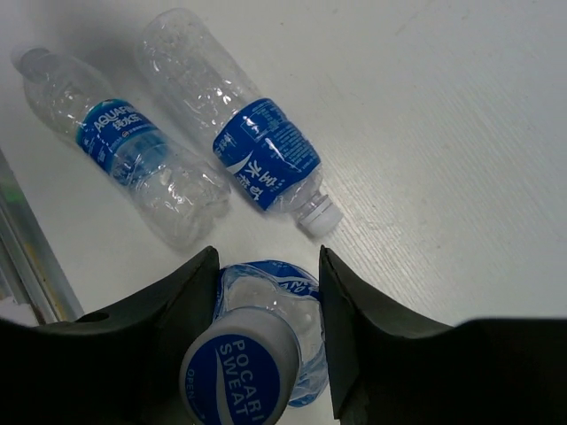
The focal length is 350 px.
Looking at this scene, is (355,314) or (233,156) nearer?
(355,314)

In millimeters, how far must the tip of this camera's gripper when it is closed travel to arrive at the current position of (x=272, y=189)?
127

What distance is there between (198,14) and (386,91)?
0.649ft

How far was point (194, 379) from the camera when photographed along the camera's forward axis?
9.5 centimetres

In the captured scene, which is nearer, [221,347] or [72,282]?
[221,347]

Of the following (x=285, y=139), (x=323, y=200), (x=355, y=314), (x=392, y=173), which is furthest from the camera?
(x=392, y=173)

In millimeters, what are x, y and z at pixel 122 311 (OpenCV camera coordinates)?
(-38, 22, 82)

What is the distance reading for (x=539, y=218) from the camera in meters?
0.291

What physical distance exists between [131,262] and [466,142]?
315 mm

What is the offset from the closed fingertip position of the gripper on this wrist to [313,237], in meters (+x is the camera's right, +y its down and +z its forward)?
(0.032, 0.001, 0.149)

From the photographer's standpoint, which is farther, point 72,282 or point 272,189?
point 72,282

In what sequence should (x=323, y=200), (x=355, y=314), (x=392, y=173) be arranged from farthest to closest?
1. (x=392, y=173)
2. (x=323, y=200)
3. (x=355, y=314)

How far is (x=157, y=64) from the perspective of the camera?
10.40 inches

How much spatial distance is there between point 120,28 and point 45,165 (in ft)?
0.498

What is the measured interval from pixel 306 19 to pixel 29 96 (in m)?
0.252

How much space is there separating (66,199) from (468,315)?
369mm

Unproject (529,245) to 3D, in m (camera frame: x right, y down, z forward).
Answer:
(0.207, 0.023, 0.289)

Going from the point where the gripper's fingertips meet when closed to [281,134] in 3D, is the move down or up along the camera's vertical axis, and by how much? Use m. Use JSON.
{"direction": "up", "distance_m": 0.078}

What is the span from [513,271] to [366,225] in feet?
0.417

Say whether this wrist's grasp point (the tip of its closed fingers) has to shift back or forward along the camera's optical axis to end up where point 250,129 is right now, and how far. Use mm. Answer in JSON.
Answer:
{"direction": "forward", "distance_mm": 103}

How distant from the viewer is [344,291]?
96 millimetres

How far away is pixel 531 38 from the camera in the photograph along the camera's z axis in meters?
0.313

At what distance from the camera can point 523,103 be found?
1.003ft

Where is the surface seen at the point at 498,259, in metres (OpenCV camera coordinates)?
(0.180, 0.035, 0.289)

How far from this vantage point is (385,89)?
1.033 feet

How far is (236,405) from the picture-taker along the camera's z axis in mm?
91

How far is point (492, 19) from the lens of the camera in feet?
1.043
